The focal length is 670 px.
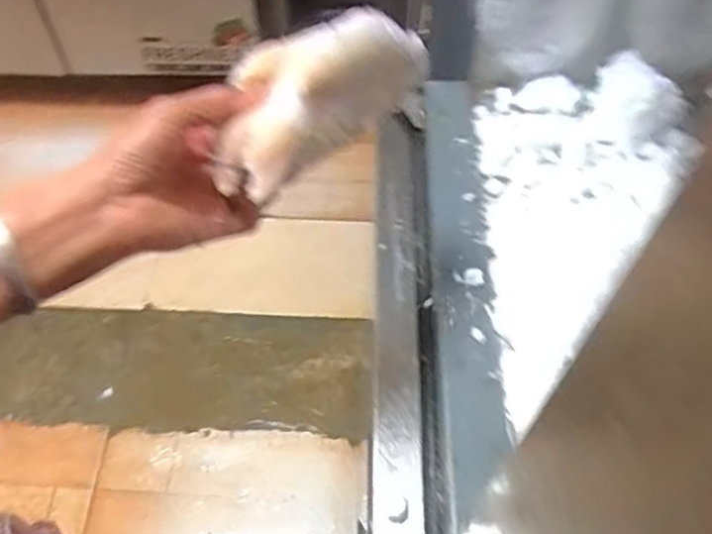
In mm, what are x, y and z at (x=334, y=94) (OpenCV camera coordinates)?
(-13, -104, 401)

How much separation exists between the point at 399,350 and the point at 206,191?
276 millimetres

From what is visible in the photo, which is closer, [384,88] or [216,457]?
[384,88]

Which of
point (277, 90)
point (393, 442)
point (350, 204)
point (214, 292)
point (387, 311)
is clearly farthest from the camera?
point (350, 204)

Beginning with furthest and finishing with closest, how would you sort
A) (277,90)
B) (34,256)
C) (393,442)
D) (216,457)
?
(216,457) → (393,442) → (277,90) → (34,256)

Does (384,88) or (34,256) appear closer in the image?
(34,256)

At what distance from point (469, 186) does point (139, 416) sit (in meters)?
1.097

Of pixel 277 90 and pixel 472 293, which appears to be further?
pixel 472 293

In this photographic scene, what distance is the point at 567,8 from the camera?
26.77 inches

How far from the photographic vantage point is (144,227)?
37.8cm

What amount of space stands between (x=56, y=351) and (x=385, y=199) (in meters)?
1.130

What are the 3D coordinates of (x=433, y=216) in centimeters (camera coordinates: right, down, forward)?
(7.6, -5.0, 66.2)

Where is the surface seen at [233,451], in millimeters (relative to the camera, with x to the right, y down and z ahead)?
(-269, 402, 1449)

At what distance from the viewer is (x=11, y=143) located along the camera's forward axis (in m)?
2.161

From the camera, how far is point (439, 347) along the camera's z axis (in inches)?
23.28

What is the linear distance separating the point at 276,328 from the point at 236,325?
0.100 metres

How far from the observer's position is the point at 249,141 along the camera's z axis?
15.37 inches

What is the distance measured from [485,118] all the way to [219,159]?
410 millimetres

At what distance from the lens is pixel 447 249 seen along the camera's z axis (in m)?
0.632

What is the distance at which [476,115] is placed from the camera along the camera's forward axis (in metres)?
0.730

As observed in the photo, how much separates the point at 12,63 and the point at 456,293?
209.0cm

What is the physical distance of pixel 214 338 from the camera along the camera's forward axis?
160.0 centimetres

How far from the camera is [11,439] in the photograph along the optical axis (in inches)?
56.68
